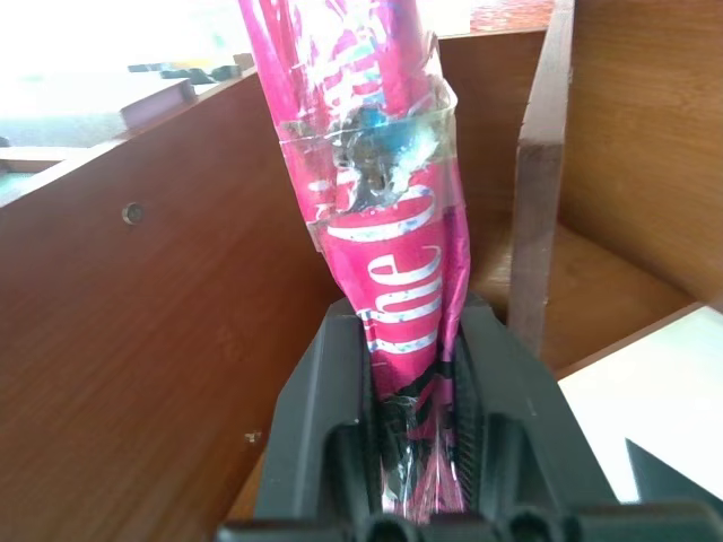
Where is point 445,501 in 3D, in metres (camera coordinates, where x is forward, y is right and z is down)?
(0.083, 0.016, 0.043)

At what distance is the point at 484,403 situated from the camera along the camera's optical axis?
64 millimetres

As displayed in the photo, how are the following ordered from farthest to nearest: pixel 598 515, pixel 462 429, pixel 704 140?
pixel 704 140, pixel 462 429, pixel 598 515

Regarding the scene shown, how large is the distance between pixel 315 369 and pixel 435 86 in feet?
0.151

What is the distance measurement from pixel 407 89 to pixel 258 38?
2.3cm

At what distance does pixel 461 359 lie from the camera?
0.072m

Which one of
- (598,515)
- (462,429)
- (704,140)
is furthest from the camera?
(704,140)

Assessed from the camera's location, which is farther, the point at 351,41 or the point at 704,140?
the point at 704,140

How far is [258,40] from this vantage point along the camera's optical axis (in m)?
0.063

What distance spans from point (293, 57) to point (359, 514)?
0.225ft

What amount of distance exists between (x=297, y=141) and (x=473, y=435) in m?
0.052

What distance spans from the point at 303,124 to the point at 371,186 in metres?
0.013

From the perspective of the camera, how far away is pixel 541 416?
0.063 m

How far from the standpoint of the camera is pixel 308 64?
0.202 feet

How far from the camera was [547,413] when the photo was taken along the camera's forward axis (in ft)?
0.209

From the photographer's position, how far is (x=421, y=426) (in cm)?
7.8

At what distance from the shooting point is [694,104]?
10.51 inches

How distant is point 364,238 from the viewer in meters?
0.065

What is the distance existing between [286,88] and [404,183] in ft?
0.072

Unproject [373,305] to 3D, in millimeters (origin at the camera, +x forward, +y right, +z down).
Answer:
(70, 2, 5)

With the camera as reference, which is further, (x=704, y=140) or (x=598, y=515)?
(x=704, y=140)

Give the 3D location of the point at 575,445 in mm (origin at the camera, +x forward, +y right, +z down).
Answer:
(61, 29, 24)

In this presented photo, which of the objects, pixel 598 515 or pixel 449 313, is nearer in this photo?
pixel 598 515
